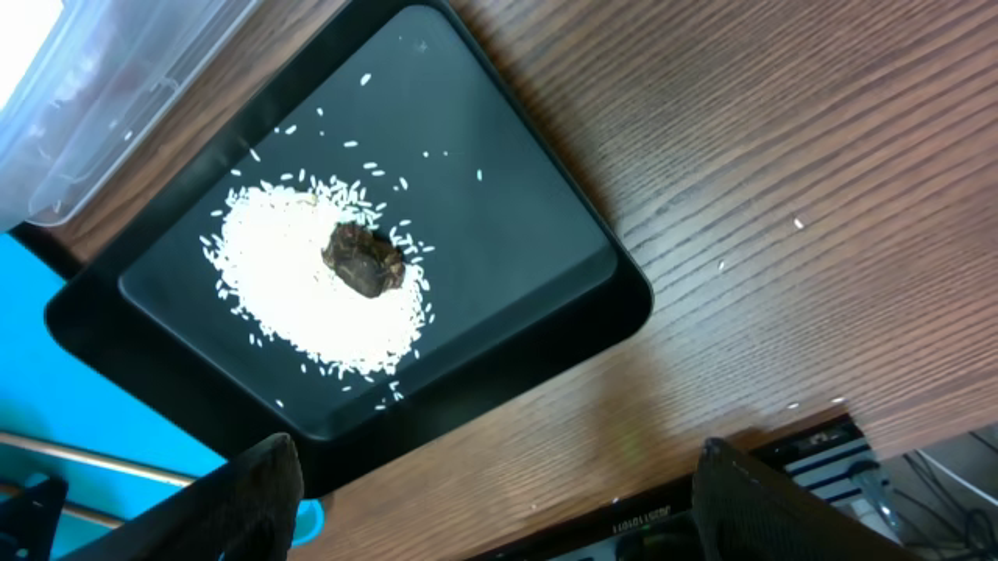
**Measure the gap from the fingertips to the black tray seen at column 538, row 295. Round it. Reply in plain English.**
Straight-line range from the fingertips to the black tray seen at column 538, row 295: 19cm.

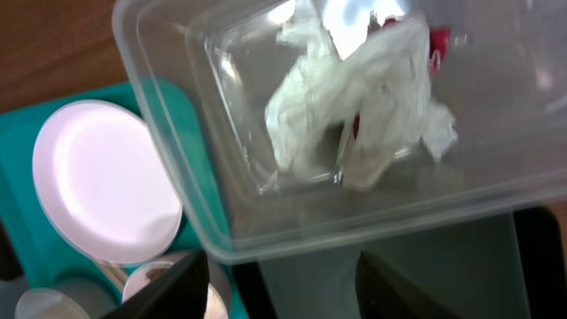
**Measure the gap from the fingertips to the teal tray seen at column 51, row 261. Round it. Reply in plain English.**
Straight-line range from the fingertips to the teal tray seen at column 51, row 261: 44cm.

